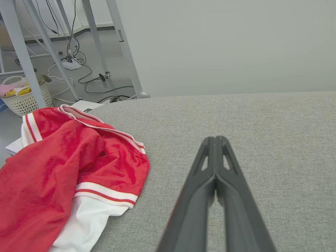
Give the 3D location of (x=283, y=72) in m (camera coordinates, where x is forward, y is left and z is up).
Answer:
(0.583, -0.344, 0.162)

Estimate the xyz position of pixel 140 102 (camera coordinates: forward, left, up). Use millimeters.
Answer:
(492, 60, 53)

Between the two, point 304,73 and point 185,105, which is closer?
point 185,105

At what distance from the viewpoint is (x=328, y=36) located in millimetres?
488

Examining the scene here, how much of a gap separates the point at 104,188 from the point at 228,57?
0.511m

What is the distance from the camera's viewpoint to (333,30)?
47.5cm

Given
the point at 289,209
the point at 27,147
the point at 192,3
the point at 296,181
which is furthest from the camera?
the point at 192,3

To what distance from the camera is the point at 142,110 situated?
45.0 cm

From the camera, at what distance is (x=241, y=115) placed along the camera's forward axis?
0.359m

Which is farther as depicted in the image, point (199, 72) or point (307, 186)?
point (199, 72)

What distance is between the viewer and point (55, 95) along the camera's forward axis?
151.7 cm

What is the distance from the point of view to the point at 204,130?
1.128 ft

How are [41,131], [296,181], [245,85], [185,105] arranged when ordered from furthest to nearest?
1. [245,85]
2. [185,105]
3. [41,131]
4. [296,181]

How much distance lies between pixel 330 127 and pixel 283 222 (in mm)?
187

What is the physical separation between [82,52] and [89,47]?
185 mm

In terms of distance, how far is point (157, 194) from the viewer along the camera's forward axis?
0.267 meters

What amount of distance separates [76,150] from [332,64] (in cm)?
66.1

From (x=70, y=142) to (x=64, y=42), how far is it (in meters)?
2.776

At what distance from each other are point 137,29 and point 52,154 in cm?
49.0

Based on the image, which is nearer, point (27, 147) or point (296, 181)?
point (296, 181)

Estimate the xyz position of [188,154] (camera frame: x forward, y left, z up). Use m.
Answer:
(0.308, -0.030, -0.041)

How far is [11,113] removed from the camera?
1.441 m

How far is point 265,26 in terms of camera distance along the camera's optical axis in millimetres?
525
